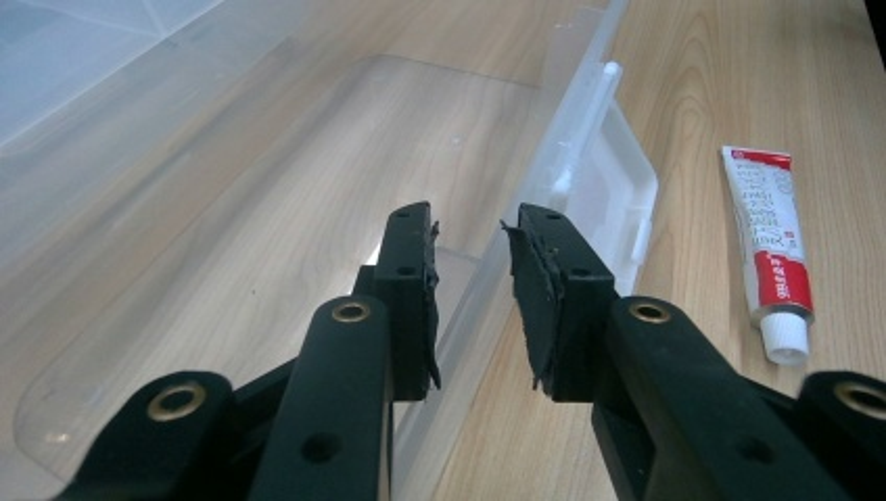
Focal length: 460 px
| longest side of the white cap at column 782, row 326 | 2 cm |
